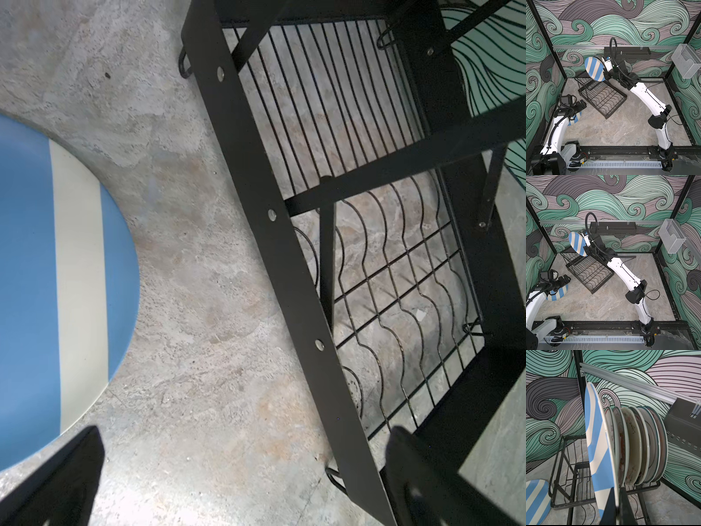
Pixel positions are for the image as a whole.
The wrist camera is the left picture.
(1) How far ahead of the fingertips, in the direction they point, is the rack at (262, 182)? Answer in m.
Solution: Approximately 0.141 m.
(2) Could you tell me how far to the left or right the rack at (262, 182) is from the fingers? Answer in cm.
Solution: Roughly 1.2 cm to the right.
